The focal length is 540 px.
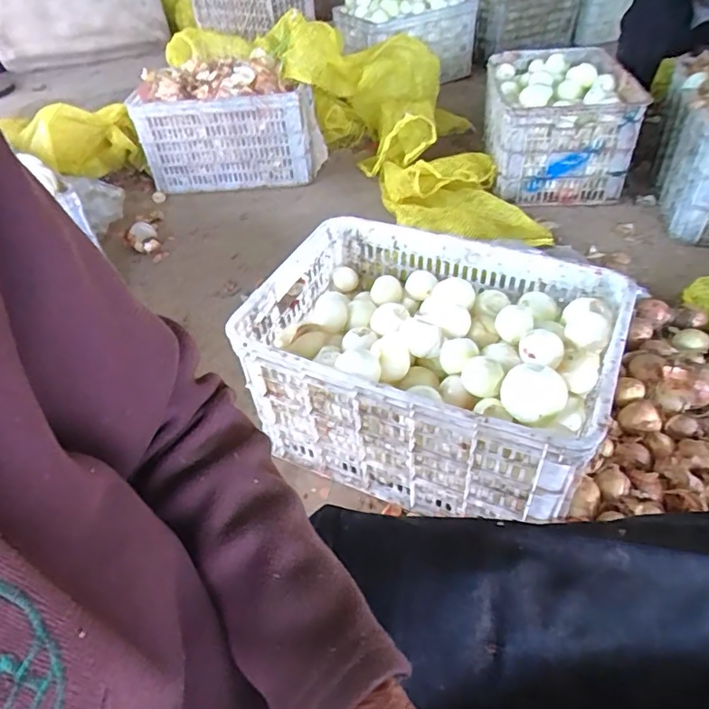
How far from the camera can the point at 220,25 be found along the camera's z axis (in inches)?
79.28

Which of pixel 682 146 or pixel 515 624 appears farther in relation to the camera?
pixel 682 146

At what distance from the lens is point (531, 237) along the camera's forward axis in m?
1.295

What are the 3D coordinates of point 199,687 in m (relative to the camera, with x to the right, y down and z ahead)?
(-0.062, 0.133, 0.214)

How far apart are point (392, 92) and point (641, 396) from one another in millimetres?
1226

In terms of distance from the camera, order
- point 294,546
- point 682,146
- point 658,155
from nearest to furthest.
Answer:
1. point 294,546
2. point 682,146
3. point 658,155

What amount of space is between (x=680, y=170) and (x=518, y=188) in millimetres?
365

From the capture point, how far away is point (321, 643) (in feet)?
0.691

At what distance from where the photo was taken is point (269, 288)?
0.851 meters

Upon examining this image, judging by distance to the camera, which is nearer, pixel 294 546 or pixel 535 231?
pixel 294 546

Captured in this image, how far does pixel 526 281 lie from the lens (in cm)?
87.1

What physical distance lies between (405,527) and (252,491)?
0.497ft

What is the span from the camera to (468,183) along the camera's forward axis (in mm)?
1450

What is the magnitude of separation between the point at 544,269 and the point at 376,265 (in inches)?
12.17

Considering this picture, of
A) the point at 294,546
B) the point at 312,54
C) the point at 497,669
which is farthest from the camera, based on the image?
the point at 312,54

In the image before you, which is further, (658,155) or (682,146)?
(658,155)

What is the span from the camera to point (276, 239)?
1.483 m

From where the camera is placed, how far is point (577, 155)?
1.305 metres

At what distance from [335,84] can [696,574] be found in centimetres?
178.2

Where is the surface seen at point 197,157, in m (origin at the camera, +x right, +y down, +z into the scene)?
(-0.484, -0.607, 1.657)

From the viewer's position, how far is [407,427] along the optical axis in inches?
28.17

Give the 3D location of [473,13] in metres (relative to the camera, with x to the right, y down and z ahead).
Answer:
(0.441, -1.265, 1.989)

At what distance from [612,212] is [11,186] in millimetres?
1440
